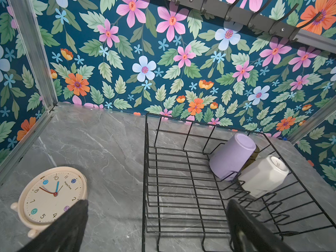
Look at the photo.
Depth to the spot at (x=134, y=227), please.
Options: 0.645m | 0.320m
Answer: 0.320m
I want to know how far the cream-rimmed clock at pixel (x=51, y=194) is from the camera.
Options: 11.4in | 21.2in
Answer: 11.4in
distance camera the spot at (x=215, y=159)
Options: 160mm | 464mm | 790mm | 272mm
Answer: 464mm
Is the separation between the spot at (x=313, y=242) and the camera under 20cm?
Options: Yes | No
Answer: No
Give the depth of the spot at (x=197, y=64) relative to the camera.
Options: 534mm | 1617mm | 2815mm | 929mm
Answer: 534mm
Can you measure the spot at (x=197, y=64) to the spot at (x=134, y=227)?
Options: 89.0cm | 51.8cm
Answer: 51.8cm
